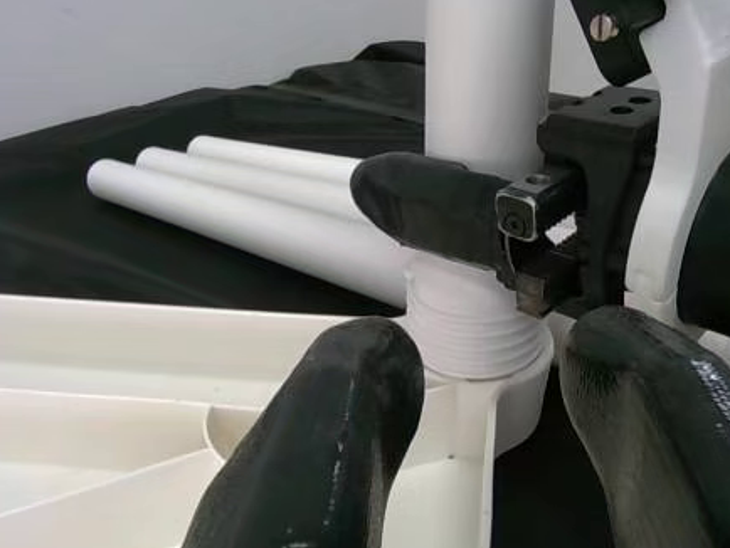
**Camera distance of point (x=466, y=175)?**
The depth is 18.7 cm.

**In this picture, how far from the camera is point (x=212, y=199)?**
Approximately 37.5 cm.

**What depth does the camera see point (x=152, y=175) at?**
Looks like 41.8 cm.

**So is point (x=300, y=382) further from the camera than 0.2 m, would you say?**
no

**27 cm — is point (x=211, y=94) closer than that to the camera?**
no

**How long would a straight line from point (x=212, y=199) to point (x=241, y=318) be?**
Somewhere around 15.4 cm.

